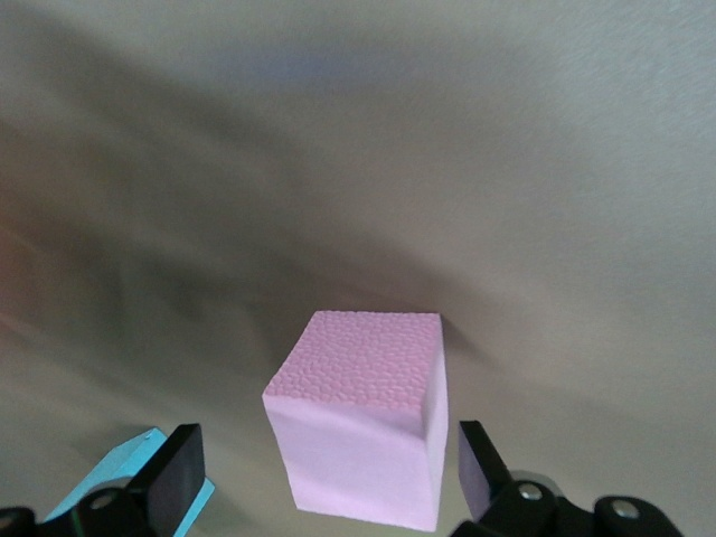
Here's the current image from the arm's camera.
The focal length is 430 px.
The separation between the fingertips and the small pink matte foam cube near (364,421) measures 25 millimetres.
